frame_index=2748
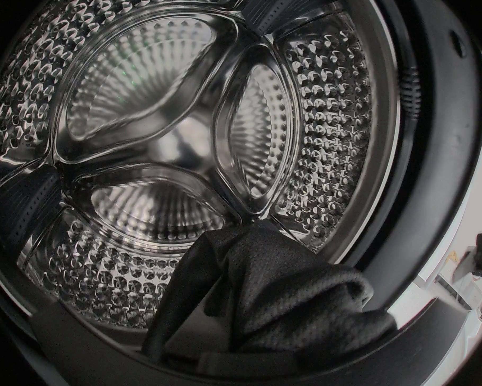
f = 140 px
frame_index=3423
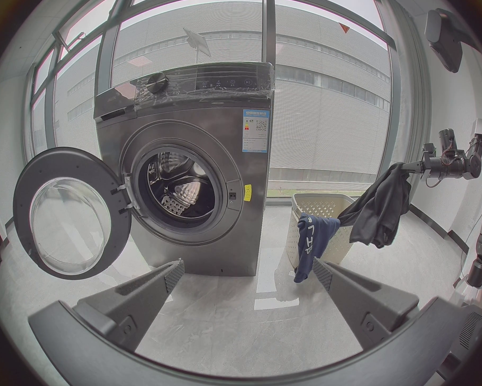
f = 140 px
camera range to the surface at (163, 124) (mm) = 327
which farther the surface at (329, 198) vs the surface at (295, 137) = surface at (295, 137)
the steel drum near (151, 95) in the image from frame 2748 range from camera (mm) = 154
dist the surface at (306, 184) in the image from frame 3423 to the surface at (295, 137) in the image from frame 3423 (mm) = 473
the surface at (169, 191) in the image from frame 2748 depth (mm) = 238
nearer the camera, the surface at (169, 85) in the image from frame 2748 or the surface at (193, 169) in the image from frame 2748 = surface at (169, 85) in the image from frame 2748
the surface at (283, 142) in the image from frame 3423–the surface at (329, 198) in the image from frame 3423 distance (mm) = 622
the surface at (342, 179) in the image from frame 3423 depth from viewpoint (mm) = 1255
